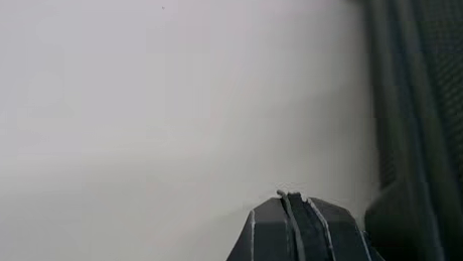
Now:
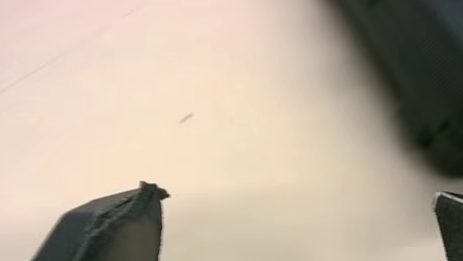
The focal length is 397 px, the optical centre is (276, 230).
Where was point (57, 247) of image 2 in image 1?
on the gripper
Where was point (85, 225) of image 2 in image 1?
on the gripper
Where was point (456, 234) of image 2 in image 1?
on the gripper
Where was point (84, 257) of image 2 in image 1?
on the gripper
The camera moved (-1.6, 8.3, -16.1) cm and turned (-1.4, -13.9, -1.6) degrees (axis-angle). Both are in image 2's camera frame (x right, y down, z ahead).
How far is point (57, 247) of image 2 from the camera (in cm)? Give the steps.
Match in image 1: it moves with the camera, so can't triangulate
Depth ≈ 6.5 cm
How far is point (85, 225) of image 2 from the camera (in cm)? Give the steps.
Match in image 1: it moves with the camera, so can't triangulate
Depth ≈ 6.8 cm
